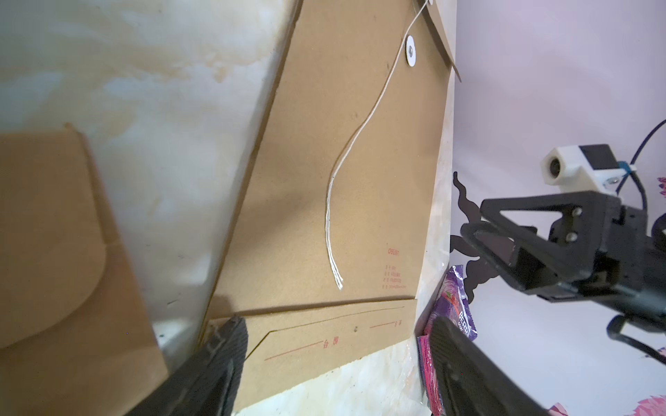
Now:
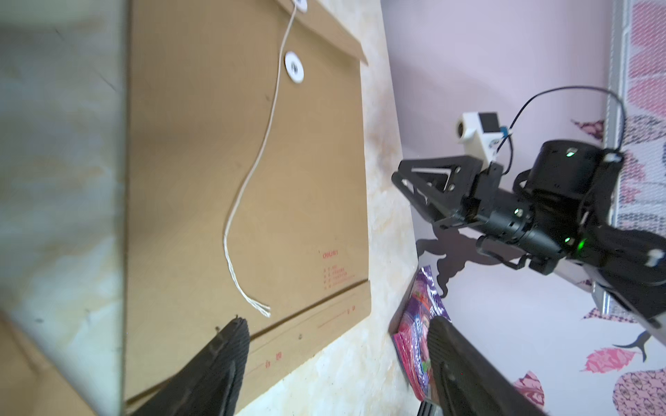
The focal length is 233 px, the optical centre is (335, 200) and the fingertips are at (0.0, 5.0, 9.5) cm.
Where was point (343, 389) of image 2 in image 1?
[364, 393]
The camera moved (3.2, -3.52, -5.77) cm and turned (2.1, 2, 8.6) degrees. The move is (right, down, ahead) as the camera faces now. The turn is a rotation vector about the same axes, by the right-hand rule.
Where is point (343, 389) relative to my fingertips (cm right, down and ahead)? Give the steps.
In image 1: (364, 393)
Lens distortion: small
Corrected for the turn = (364, 393) rotated by (-2.1, -2, -8.6) degrees = (386, 400)
Shift in x = 386 − 343 = 43 px
Pixels from centre = 386 − 335 = 51 px
Depth = (focal length × move right − pixels from centre × move ahead) ÷ shift = (233 × 3.2 − 51 × (-5.77)) ÷ 43 = (745.6 − (-294.27)) ÷ 43 = 1039.87 ÷ 43 = 24.2 cm
Right of the camera ≈ 0.9 cm
Down from the camera ≈ 18.4 cm
From the fingertips = (right, down, depth) − fingertips = (0.9, 18.4, 24.2) − (0.0, 5.0, 9.5) = (0.9, 13.4, 14.7) cm
Between the fingers? no
